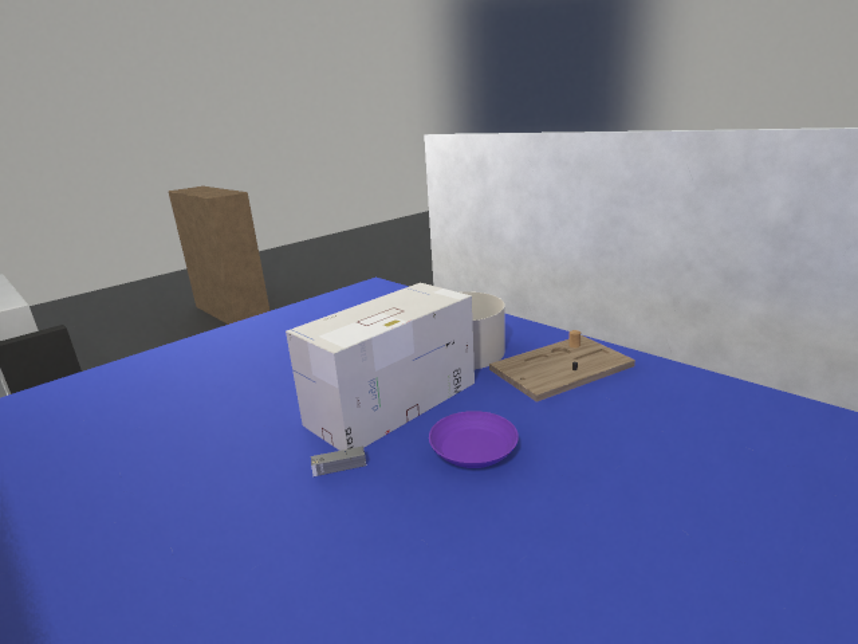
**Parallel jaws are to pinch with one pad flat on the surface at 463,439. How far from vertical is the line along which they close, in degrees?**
~0°

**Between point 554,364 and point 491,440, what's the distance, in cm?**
~19 cm

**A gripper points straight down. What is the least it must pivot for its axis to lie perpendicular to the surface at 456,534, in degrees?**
~0°

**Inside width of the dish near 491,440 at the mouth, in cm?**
~9 cm

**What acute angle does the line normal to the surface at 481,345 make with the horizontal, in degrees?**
~1°

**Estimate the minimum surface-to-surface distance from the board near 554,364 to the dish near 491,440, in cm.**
~8 cm

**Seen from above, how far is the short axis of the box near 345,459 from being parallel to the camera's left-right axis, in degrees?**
~77°

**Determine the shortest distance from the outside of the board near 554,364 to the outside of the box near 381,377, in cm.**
~4 cm

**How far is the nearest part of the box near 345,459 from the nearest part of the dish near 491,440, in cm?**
~7 cm

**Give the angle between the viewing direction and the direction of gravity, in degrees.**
~68°

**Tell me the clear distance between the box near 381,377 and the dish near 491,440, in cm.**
~5 cm

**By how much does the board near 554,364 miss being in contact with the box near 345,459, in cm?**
~22 cm

